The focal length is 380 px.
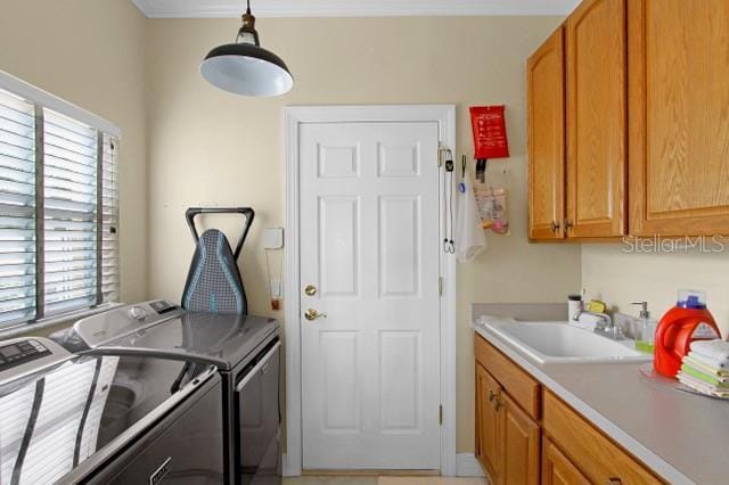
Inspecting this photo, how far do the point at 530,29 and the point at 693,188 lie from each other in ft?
4.98

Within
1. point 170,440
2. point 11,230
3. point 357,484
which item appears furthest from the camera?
point 357,484

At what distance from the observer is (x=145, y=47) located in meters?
2.19

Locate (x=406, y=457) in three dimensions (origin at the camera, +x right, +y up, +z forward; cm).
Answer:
(24, -123, 218)

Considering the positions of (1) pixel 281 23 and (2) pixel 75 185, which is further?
(1) pixel 281 23

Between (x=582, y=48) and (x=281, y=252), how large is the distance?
175 cm

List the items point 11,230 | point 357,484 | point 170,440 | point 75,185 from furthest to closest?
point 357,484 > point 75,185 > point 11,230 > point 170,440

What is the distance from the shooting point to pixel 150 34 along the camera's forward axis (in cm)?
220

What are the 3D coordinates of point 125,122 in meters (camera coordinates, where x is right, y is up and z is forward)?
(-1.27, 0.64, 2.02)

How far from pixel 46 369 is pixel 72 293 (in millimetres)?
576

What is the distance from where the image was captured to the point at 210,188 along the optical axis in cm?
220

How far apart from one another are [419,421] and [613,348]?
3.60ft

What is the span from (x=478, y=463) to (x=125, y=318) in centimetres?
200

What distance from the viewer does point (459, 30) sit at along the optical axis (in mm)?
2172

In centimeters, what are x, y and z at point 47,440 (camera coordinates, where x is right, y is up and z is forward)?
(-63, -39, 76)

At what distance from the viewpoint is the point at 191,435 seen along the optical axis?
1.09 meters

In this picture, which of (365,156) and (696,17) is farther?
(365,156)

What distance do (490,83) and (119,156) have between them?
6.76 feet

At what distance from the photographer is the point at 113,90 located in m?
1.92

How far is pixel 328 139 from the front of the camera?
2174mm

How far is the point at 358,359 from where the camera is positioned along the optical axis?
218 cm

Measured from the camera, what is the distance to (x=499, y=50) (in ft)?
7.12
